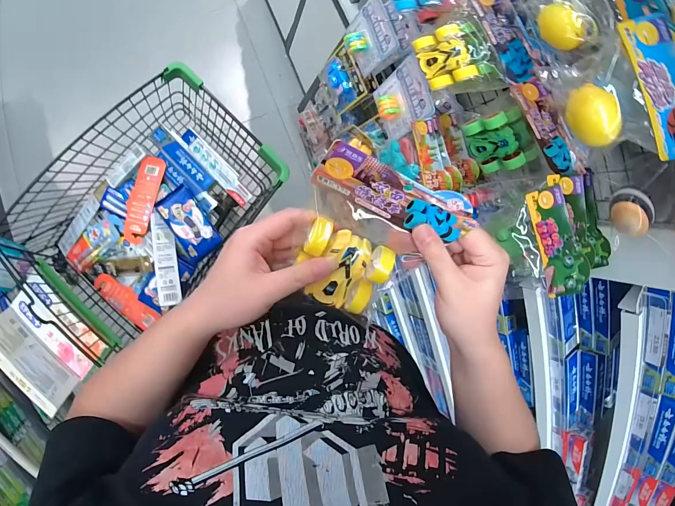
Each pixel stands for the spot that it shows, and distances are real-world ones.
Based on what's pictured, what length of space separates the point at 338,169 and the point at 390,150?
0.373m

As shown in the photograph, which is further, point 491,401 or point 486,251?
point 491,401

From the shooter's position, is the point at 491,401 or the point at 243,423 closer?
the point at 243,423

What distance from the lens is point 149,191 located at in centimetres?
81.6

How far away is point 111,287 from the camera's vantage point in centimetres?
87.7

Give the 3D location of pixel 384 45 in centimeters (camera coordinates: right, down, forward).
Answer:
(7.7, -33.5, 50.5)

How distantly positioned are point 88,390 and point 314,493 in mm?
249

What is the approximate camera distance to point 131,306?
911 millimetres

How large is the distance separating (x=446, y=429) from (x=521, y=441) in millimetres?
142

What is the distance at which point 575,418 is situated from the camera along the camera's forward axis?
0.621 m

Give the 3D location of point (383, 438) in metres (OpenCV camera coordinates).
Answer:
(0.037, 0.146, 0.252)

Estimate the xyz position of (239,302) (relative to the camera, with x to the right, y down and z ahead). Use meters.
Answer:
(-0.084, 0.042, 0.297)

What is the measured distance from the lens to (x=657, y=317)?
346 millimetres

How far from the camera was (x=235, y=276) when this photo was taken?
29.7cm

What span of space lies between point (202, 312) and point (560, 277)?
39.1 cm

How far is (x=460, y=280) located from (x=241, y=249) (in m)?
0.187

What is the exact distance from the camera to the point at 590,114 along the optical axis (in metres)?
0.239

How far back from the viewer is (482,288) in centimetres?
28.5

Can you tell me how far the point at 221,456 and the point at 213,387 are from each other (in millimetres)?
103

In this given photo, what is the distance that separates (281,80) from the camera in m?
1.411
